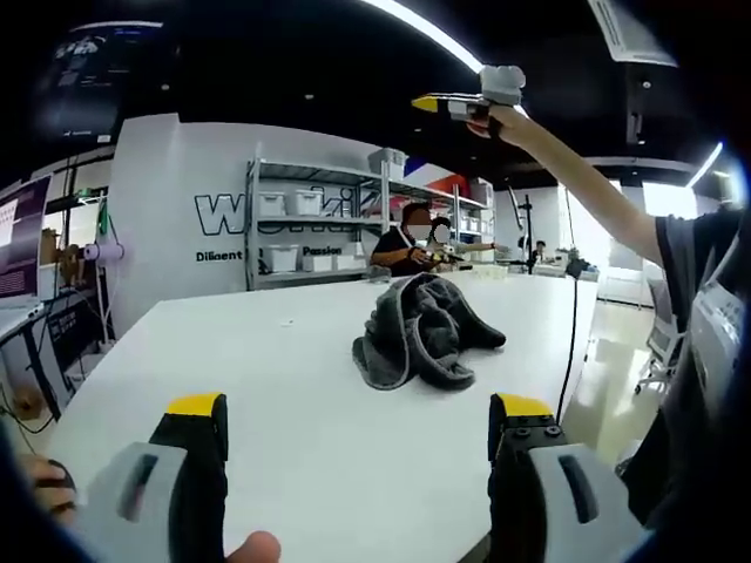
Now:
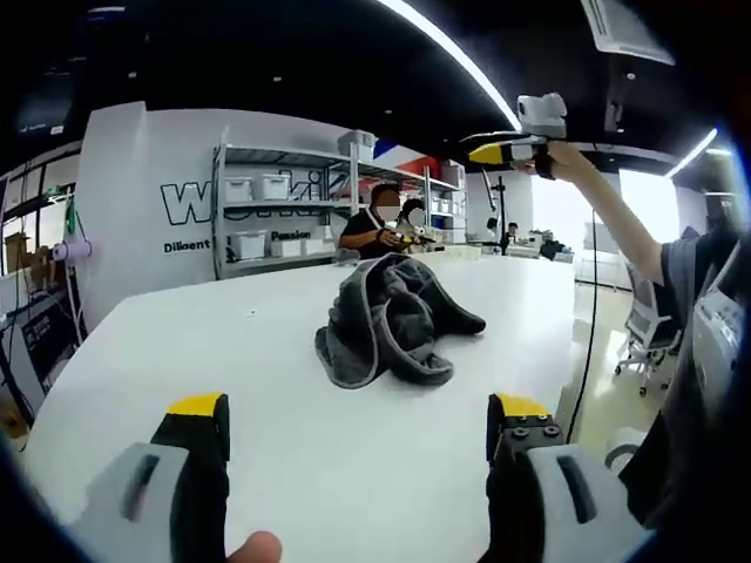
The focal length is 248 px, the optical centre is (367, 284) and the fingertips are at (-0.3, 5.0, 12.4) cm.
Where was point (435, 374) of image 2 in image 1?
[459, 380]
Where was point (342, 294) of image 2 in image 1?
[378, 308]
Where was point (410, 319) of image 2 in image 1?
[438, 332]
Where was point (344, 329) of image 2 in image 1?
[380, 338]
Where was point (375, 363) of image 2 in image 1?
[407, 369]
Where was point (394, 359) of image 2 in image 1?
[424, 365]
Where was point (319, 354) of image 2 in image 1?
[356, 360]
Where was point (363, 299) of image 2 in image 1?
[398, 313]
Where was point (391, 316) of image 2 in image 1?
[422, 328]
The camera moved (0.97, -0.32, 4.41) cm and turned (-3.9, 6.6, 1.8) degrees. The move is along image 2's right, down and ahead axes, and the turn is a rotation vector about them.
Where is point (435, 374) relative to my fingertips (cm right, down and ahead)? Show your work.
In image 1: (459, 380)
Lens distortion: too large to triangulate
Depth ≈ 29.5 cm
Right of the camera ≈ 8.8 cm
Down from the camera ≈ 11.6 cm
From the fingertips = (right, down, depth) - fingertips = (8.8, 11.6, 29.5) - (-0.3, 5.0, 12.4) = (9.1, 6.6, 17.1) cm
Would the fingertips close on that exact spot? no
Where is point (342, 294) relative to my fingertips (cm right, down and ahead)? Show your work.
In image 1: (378, 308)
Lens distortion: small
Corrected for the turn = (378, 308) rotated by (3.9, -6.6, -1.8) degrees = (350, 291)
Disparity in x = 350 - 342 = 8 px, too small to triangulate
Depth ≈ 38.4 cm
Right of the camera = (x - centre x) × depth / focal length = (342 - 367) × 38.4 / 248 = -3.9 cm
Down from the camera = (y - centre y) × depth / focal length = (294 - 284) × 38.4 / 248 = 1.5 cm
From the fingertips = (right, down, depth) - fingertips = (-3.9, 1.5, 38.4) - (-0.3, 5.0, 12.4) = (-3.6, -3.5, 26.0) cm
Would the fingertips close on that exact spot? no
